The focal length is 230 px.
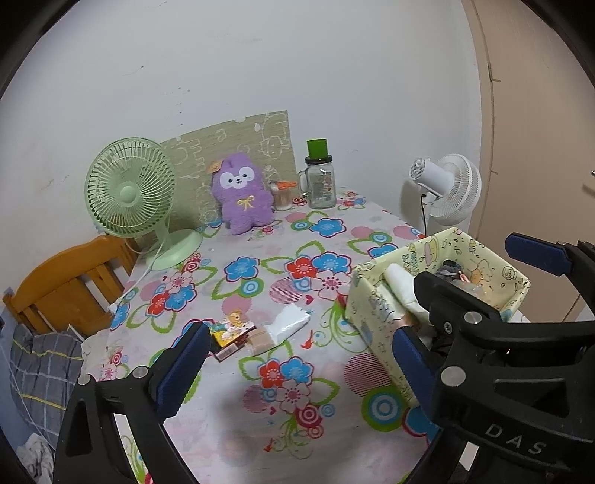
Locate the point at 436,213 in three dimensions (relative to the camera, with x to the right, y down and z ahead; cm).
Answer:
(50.9, -17.4, 73.3)

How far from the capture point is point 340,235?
49.8 cm

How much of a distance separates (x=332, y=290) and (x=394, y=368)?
17.9 centimetres

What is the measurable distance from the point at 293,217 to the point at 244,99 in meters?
0.373

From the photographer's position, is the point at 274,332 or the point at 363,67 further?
the point at 363,67

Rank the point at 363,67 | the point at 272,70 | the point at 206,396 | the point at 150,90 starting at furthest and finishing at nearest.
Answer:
the point at 363,67, the point at 272,70, the point at 150,90, the point at 206,396

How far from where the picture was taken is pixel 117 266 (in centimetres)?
59.4

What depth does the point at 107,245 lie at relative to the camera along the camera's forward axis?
52.0cm

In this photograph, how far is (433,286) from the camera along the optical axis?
92 millimetres

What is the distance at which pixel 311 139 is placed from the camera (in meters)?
0.643

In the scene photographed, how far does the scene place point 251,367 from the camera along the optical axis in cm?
27.3

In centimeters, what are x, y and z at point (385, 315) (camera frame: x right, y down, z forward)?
(8.0, 5.2, 20.1)

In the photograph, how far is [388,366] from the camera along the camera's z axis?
0.222 metres

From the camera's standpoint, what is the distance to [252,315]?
0.345 m

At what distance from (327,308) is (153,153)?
0.434m

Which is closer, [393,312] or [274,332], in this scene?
[393,312]

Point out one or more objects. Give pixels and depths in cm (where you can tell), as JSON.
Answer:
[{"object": "glass jar mug", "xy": [321, 185]}, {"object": "green fan", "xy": [128, 194], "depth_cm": 33.9}, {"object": "purple plush toy", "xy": [244, 194], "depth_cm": 54.5}, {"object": "wooden chair", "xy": [67, 282]}, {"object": "pale yellow fabric box", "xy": [372, 298], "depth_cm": 21.9}, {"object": "white packet", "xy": [288, 324], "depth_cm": 29.8}]

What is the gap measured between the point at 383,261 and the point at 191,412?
1.002ft
